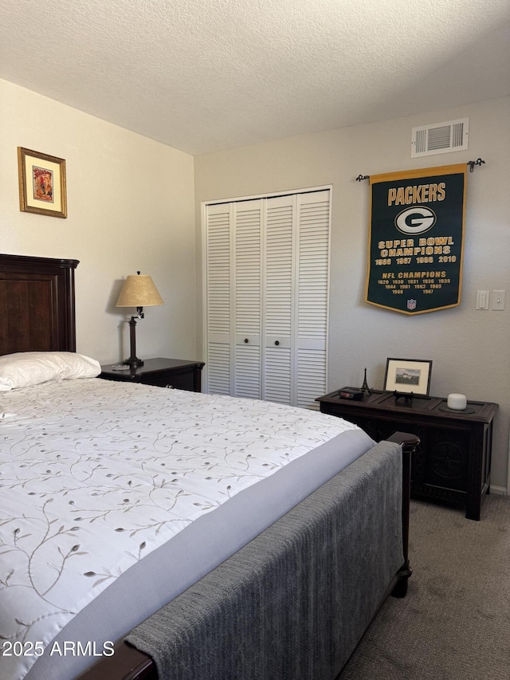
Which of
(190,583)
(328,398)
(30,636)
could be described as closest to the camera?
(30,636)

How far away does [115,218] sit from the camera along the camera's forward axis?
11.8ft

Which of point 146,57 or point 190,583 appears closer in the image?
point 190,583

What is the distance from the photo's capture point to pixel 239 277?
4086 mm

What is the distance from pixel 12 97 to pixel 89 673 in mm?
3148

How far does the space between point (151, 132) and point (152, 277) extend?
112 centimetres

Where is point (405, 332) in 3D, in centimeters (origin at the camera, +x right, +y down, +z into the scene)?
(105, -6, 333)

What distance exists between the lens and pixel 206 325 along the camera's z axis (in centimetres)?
433

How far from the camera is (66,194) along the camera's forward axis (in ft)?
10.6

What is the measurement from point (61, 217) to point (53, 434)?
204 centimetres

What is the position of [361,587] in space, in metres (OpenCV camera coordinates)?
(0.34, 0.80, 1.54)

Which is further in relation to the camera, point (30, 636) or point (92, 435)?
point (92, 435)

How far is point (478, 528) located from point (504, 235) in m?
1.75

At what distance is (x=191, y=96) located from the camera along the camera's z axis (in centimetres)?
302

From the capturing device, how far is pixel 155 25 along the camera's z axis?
7.36ft

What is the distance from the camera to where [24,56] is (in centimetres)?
254

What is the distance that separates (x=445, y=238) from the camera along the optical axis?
10.2 ft

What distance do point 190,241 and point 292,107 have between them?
155 cm

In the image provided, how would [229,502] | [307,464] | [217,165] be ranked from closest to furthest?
[229,502] → [307,464] → [217,165]

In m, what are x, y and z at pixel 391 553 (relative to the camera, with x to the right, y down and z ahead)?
(0.52, 0.81, 1.80)

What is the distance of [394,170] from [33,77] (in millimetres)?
2353

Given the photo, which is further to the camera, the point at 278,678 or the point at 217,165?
the point at 217,165

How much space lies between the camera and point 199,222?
4277 mm
